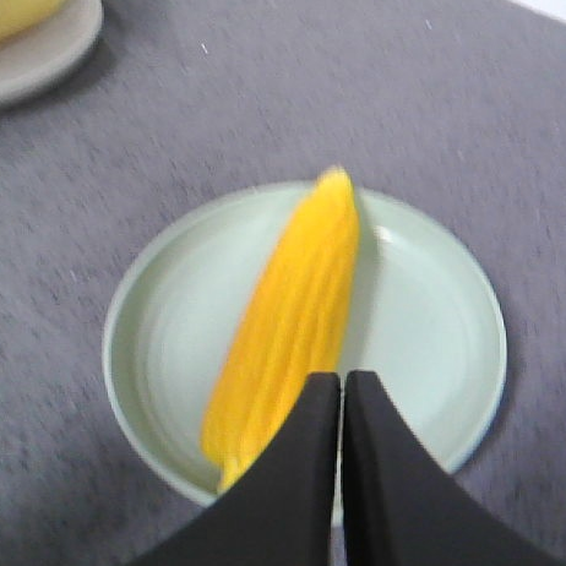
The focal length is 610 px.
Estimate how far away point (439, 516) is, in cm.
7.1
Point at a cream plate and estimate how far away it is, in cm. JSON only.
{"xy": [426, 327], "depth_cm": 31.4}
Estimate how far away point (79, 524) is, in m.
0.26
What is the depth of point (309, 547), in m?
0.06
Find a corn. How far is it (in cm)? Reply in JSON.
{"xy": [288, 338], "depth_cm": 26.9}
